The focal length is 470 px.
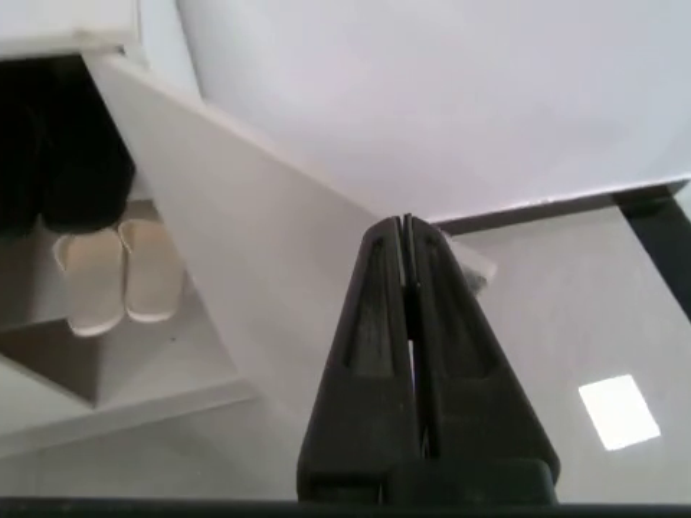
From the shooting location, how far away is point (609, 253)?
1.156 meters

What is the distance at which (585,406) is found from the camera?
98.8 centimetres

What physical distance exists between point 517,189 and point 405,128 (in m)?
0.384

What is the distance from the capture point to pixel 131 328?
3.214 feet

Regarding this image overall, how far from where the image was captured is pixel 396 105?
0.813 m

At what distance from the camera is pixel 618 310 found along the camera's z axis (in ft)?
3.547

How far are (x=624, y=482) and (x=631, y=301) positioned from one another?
16.07 inches

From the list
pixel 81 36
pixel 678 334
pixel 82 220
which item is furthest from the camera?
pixel 678 334

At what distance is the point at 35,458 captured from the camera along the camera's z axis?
991mm

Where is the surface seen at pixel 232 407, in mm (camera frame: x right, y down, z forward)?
(-243, 323, 1033)

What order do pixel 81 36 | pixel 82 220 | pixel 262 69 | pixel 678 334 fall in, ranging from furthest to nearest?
pixel 678 334, pixel 262 69, pixel 82 220, pixel 81 36

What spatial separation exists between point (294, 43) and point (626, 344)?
951 mm

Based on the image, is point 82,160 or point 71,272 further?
point 71,272

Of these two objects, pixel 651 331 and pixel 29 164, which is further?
pixel 651 331

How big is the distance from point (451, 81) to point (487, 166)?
27.4 cm

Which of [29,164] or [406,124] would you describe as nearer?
[29,164]

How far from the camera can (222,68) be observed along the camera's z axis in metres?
0.699

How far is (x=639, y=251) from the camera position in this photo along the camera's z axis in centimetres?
114.6

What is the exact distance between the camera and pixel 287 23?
2.126 ft

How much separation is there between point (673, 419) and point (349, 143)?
0.898 m

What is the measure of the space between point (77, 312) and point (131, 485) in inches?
17.47

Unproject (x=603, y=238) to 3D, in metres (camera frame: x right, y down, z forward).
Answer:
(0.665, -0.054, 1.173)

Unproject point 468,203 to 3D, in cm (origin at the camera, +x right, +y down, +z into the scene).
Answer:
(29.7, -13.3, 111.7)
